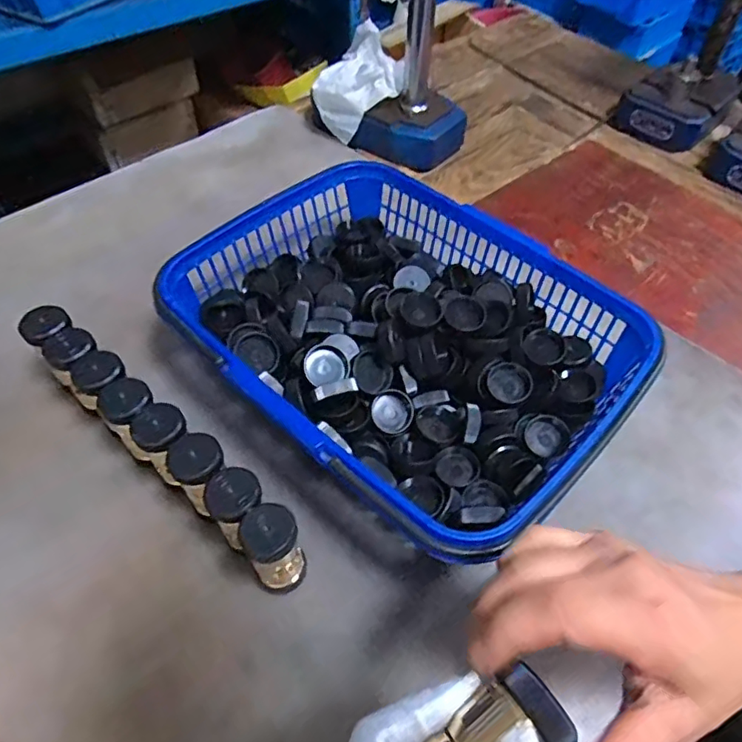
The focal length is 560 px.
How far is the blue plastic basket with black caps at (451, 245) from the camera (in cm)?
46.3
